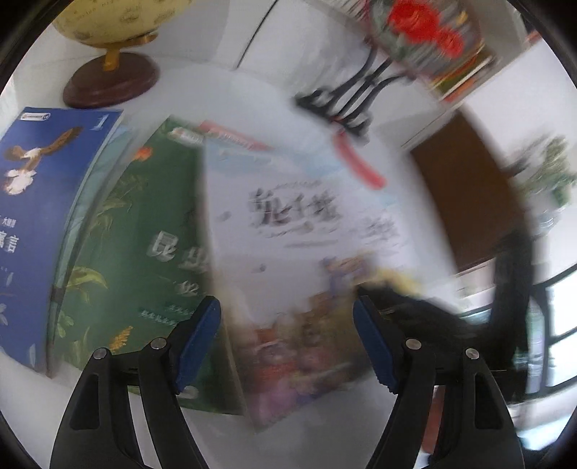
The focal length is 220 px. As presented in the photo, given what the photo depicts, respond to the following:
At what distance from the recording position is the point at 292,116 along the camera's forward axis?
0.300 meters

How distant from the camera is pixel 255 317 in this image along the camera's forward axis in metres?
0.149

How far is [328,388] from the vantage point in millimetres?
152

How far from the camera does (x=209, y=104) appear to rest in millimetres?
226

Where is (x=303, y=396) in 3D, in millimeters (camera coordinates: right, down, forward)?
(14, 122, 142)

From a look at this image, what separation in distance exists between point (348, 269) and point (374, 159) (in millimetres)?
277

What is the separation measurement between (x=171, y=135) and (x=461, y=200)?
582mm

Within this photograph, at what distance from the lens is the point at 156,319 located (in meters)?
0.117

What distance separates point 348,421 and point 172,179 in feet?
0.890

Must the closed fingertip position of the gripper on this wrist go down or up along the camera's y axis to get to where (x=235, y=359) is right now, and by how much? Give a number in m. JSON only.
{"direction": "down", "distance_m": 0.045}

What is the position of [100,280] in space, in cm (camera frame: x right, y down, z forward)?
(-12.1, 2.6, 10.5)

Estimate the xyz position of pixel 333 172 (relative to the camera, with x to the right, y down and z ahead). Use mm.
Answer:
(61, -89, 275)

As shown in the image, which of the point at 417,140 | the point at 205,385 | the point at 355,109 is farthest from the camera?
the point at 417,140

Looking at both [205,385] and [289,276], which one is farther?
[289,276]

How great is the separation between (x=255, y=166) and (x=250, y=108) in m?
0.127

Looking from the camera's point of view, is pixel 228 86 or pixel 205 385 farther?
pixel 228 86

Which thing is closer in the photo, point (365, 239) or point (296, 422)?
point (296, 422)

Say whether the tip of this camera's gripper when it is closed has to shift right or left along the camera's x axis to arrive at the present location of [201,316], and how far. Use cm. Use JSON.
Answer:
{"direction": "left", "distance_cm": 3.7}

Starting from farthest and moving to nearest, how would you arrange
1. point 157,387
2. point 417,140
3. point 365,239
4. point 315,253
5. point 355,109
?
point 417,140 > point 355,109 > point 365,239 > point 315,253 > point 157,387

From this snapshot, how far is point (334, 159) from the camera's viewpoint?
0.998ft

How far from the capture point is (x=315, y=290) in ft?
0.589

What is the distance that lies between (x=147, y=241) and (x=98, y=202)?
5.4 cm

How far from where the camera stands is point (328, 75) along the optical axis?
0.322 meters

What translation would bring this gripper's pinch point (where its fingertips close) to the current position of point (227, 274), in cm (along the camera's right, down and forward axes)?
(-4.1, -1.0, 2.1)

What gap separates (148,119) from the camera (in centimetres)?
17.5

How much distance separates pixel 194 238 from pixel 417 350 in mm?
150

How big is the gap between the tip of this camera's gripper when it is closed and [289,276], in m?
0.043
